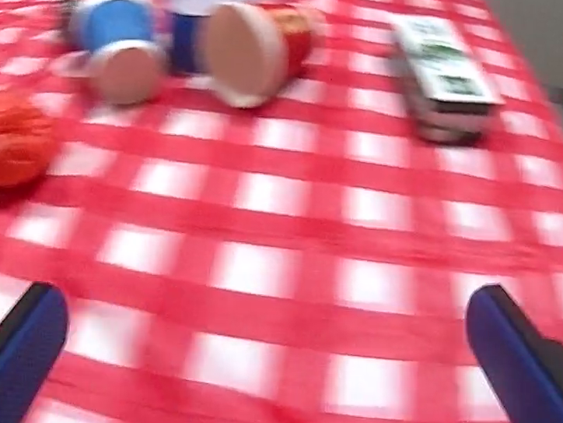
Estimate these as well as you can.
Would someone who claims the blue cup @ <191, 5> lies left of the image centre be mistaken? No.
To slide the blue cup @ <191, 5> to the horizontal centre of the photo, which way should it move, left or right? Right.
